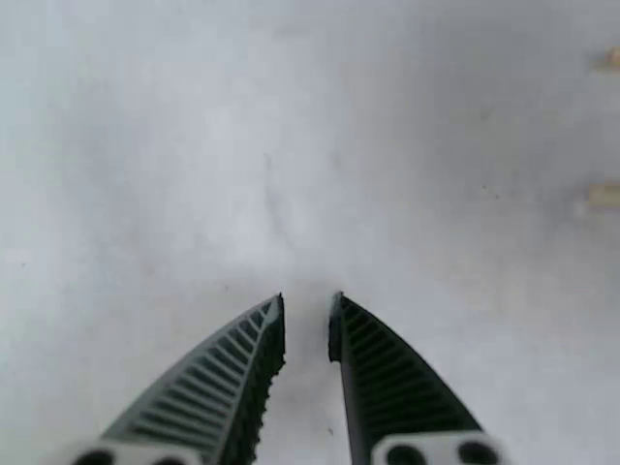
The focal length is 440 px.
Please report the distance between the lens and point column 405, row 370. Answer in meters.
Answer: 0.098
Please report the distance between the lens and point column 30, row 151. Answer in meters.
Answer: 0.187
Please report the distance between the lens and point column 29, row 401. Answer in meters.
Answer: 0.190
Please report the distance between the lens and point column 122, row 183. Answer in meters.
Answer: 0.181
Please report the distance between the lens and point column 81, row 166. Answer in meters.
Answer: 0.185
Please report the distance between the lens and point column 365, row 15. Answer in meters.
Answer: 0.151
